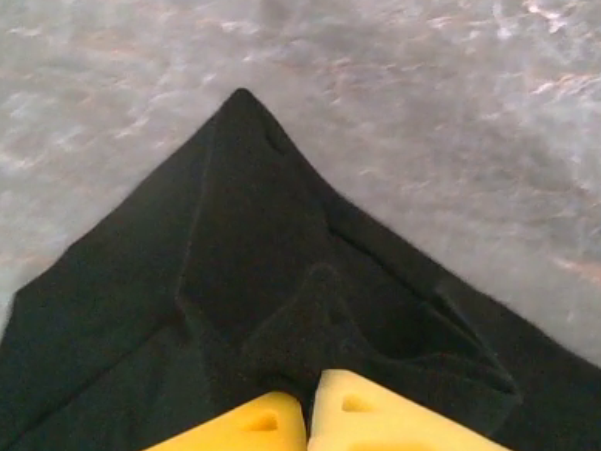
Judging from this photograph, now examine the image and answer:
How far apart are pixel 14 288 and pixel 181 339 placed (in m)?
0.08

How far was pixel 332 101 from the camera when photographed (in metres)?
0.29

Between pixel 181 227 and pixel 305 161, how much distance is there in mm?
66

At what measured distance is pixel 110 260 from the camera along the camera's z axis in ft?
0.94

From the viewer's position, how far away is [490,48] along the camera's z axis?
288 millimetres

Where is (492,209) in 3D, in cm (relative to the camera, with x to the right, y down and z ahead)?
(9.1, -0.8, 28.7)

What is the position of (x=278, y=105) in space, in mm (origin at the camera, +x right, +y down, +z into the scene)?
(-10, -58, 289)

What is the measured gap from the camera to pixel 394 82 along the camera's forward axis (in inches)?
11.36

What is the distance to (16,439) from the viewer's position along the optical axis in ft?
0.93

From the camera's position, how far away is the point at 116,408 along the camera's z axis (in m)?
0.28

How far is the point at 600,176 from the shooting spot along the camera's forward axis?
11.30 inches

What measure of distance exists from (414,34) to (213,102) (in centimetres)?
10.3

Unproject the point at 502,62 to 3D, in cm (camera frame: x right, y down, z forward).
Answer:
(9.8, -7.9, 28.8)

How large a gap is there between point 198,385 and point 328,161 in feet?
0.39

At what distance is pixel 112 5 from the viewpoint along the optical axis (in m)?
0.29

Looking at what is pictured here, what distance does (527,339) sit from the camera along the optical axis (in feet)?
0.93

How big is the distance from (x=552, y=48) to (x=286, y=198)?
0.15 m

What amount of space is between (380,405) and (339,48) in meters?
0.23
